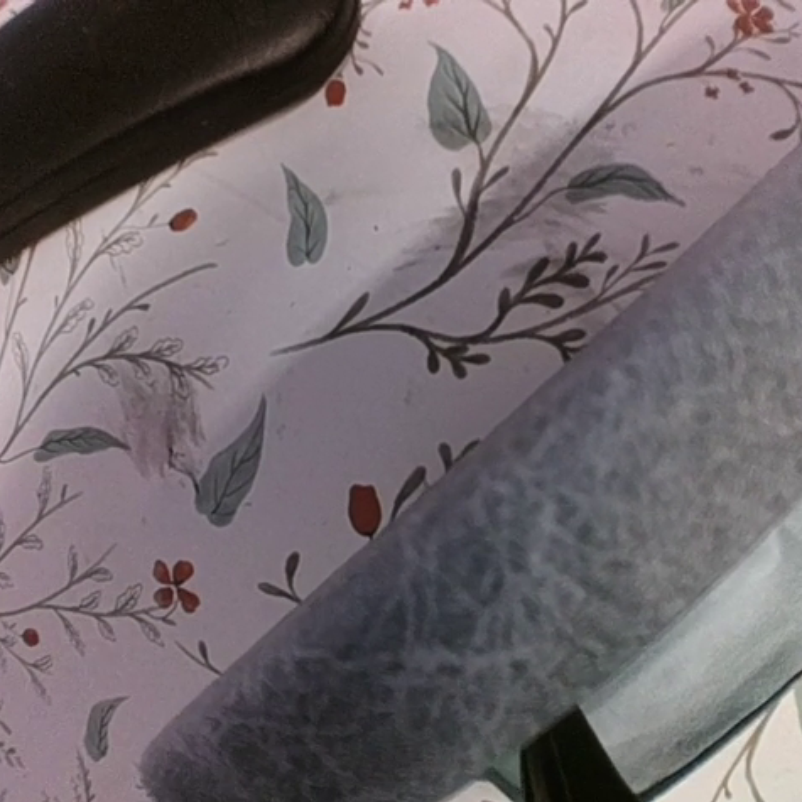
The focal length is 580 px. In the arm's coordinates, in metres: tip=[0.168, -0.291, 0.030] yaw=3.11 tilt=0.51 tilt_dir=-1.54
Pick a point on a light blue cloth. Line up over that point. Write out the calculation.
Light blue cloth: pixel (765, 623)
Going straight down, the gripper lands at: (474, 688)
Error right in the image ~ 0.064 m
Error up in the image ~ 0.002 m
Image right, in the arm's axes = (cos(yaw), sin(yaw)) = (cos(3.11), sin(3.11)) = (-1.000, 0.032)
Image up, in the arm's axes = (-sin(yaw), cos(yaw)) = (-0.032, -1.000)
Move = error right * image right + error up * image up = 0.064 * (-1.000, 0.032) + 0.002 * (-0.032, -1.000) = (-0.064, 0.000) m
New position = tip + move = (0.168, -0.291) + (-0.064, 0.000) = (0.104, -0.291) m
Distance to move = sqrt((-0.064)**2 + 0.000**2) = 0.064 m
Lined up before the move (within 0.02 m)? 0.064 >= 0.02, so no
